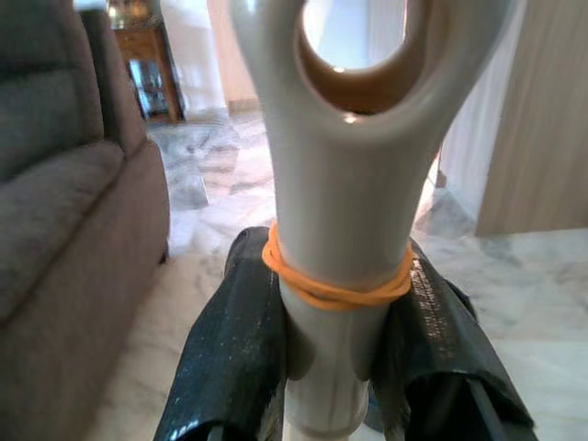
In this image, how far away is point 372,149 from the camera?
6.2 centimetres

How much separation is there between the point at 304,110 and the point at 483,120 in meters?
1.342

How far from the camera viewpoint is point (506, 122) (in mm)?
1125

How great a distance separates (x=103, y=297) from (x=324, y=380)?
91.7 cm

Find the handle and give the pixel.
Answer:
(341, 211)

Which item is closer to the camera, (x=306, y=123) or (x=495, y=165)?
(x=306, y=123)

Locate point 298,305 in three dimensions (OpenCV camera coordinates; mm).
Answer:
(0, 15, 65)

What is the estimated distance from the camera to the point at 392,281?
0.060 metres

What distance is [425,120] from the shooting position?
67 mm

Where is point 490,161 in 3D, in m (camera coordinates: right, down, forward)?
(0.615, -0.183, 1.201)

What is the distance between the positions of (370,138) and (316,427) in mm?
71

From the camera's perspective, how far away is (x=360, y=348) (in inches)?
2.71

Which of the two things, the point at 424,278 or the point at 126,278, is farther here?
the point at 126,278

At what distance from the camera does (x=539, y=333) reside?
98.1 centimetres

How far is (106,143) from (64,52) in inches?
8.69

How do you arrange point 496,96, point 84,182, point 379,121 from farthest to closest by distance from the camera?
1. point 496,96
2. point 84,182
3. point 379,121

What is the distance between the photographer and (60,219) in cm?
81.9

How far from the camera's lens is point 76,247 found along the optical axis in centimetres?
82.8
